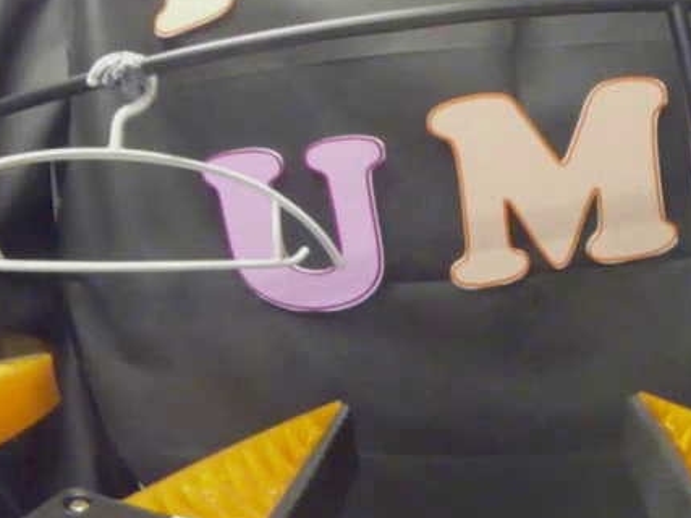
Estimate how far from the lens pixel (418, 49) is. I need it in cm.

68.9 centimetres.

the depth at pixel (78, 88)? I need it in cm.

37.7 centimetres.

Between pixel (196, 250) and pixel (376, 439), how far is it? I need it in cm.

45.5 centimetres.

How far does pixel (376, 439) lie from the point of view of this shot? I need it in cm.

82.3 centimetres.

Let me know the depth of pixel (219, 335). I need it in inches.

33.5 inches.

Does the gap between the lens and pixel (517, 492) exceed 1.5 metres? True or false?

False.

